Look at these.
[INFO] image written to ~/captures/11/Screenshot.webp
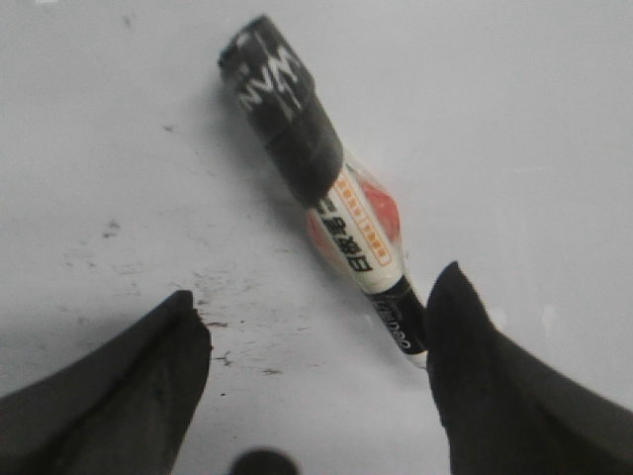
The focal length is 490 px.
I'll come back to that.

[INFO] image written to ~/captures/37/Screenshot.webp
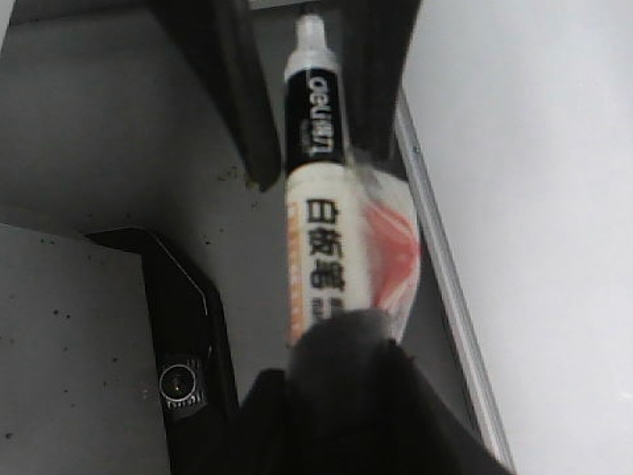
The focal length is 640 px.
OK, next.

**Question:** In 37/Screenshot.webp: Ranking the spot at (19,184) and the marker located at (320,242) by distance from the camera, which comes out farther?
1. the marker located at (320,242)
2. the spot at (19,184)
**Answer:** 2

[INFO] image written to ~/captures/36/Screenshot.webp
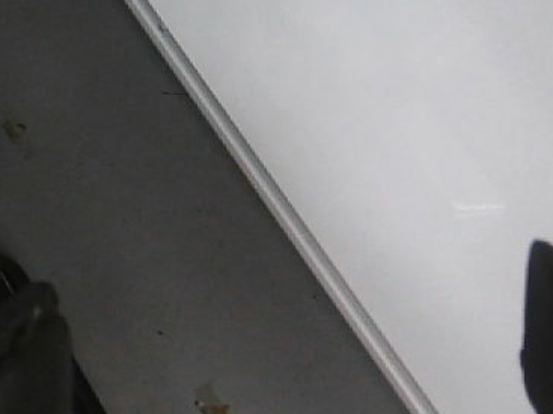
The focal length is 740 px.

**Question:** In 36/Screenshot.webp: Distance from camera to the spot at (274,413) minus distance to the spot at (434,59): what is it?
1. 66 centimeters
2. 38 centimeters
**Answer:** 1

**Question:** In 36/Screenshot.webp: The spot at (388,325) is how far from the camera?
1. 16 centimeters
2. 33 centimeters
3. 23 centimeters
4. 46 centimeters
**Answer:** 4

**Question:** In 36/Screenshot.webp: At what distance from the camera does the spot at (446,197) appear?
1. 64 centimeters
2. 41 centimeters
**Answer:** 2

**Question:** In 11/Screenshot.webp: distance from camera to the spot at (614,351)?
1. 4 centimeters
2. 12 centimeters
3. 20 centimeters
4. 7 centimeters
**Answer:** 3

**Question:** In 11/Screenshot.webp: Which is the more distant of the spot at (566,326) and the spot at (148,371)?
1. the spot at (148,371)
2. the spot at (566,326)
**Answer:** 2

